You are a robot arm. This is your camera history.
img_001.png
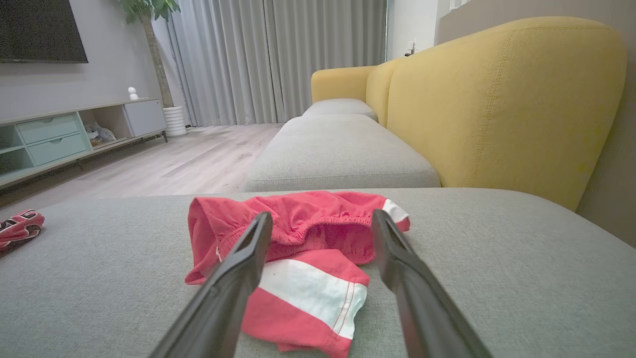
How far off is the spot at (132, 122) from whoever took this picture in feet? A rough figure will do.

~8ft

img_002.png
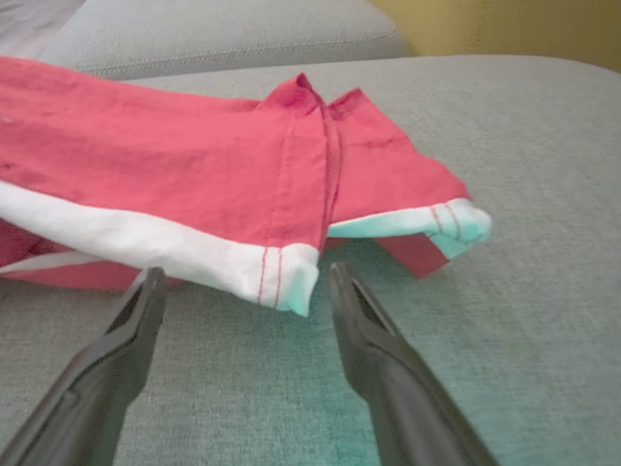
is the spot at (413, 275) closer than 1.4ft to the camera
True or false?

true

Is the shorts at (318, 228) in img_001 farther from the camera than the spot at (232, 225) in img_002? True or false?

true

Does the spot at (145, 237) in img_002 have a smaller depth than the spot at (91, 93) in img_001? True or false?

true

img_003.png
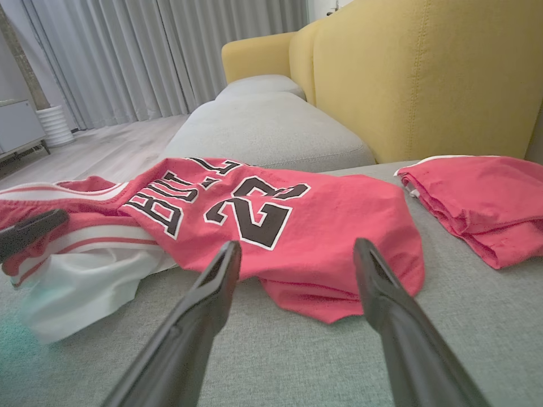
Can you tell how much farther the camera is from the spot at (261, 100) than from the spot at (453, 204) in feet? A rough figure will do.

~3ft

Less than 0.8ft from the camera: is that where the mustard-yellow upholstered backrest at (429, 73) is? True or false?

false

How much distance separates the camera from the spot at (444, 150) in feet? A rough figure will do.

~2ft

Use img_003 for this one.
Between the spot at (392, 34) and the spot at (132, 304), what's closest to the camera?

the spot at (132, 304)

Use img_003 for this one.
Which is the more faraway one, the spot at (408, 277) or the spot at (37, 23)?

the spot at (37, 23)

